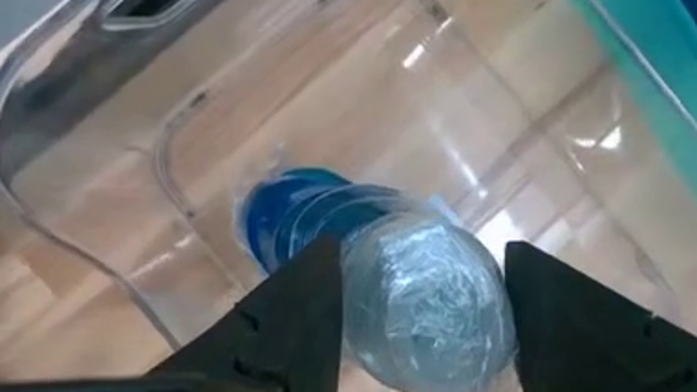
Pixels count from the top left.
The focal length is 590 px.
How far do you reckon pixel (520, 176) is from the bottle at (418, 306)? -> around 189 millimetres
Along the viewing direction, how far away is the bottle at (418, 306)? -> around 92 millimetres
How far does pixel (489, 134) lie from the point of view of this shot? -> around 265 millimetres
